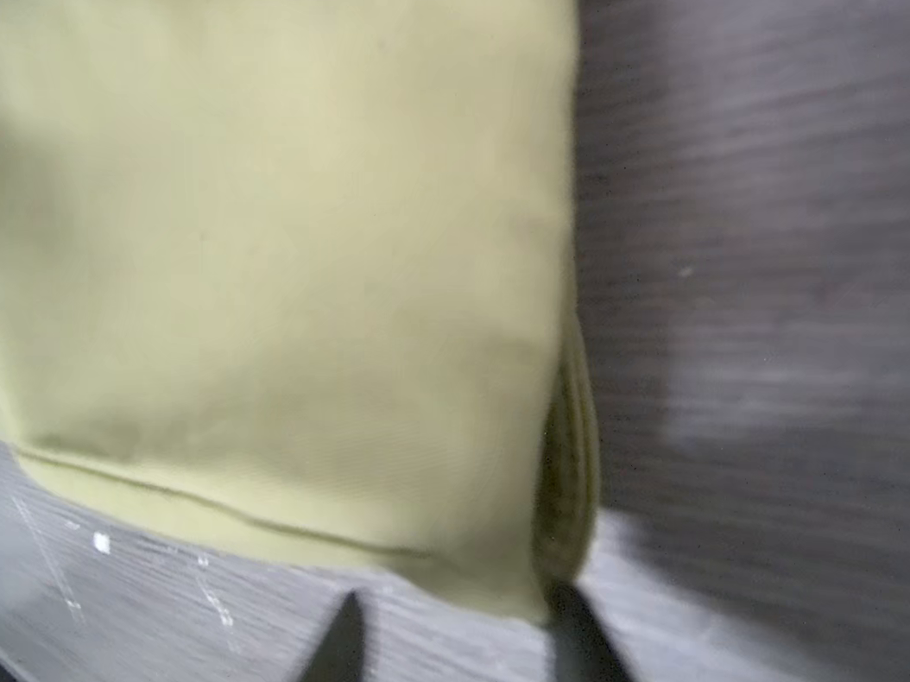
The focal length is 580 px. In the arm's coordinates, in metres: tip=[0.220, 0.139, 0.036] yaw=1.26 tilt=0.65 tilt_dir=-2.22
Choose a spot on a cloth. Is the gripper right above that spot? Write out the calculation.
Cloth: at (188, 10)
Spot straight below the gripper: (488, 581)
Error right in the image ≈ -0.046 m
Error up in the image ≈ 0.088 m
Image right, in the arm's axes = (cos(yaw), sin(yaw)) = (cos(1.26), sin(1.26)) = (0.306, 0.952)
Image up, in the arm's axes = (-sin(yaw), cos(yaw)) = (-0.952, 0.306)
Move = error right · image right + error up · image up = -0.046 · (0.306, 0.952) + 0.088 · (-0.952, 0.306) = (-0.098, -0.017) m
Target = tip + move = (0.220, 0.139) + (-0.098, -0.017) = (0.122, 0.122) m
Length of the move = √((-0.098)² + (-0.017)²) = 0.099 m
Lined up (within 0.02 m)? 0.099 ≥ 0.02, so no
